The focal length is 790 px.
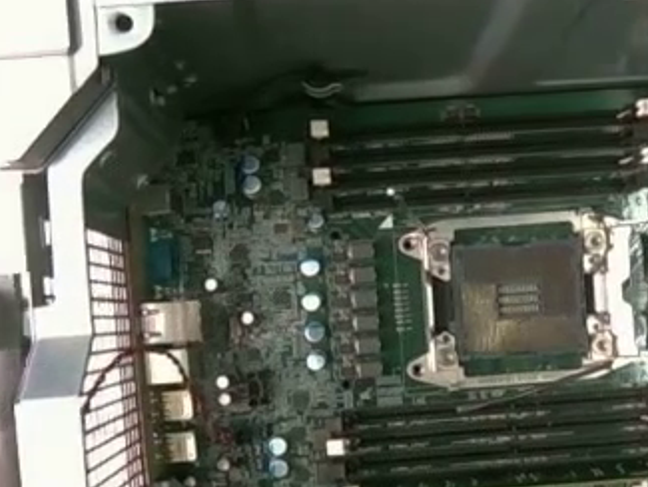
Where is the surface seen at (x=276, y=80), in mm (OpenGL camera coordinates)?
(-19, 64, -324)

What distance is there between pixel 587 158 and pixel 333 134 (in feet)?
0.371

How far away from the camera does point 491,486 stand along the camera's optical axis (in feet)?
1.108

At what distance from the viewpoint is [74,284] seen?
0.219 metres

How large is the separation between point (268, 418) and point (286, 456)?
1.9cm

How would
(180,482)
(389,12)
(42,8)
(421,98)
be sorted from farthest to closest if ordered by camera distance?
1. (421,98)
2. (180,482)
3. (389,12)
4. (42,8)

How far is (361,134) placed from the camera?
0.352m

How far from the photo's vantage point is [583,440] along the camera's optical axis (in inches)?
13.37

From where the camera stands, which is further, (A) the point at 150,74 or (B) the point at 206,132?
(B) the point at 206,132

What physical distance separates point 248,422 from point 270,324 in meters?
0.045

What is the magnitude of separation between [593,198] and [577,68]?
0.190 feet

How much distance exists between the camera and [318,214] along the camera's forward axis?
34.8 centimetres

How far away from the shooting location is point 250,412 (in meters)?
0.346

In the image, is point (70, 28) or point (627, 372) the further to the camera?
point (627, 372)

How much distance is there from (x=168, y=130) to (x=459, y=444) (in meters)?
0.181

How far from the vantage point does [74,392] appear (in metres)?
0.202

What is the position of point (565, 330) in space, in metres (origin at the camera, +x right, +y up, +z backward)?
(0.108, -0.039, -0.345)

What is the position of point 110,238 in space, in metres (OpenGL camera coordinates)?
(-0.080, 0.001, -0.302)

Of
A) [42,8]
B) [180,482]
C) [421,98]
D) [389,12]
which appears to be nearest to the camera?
[42,8]

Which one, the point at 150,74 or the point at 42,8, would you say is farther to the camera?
the point at 150,74

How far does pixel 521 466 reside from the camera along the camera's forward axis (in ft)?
1.115

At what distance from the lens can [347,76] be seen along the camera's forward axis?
1.079 ft

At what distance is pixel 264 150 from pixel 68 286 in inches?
6.05
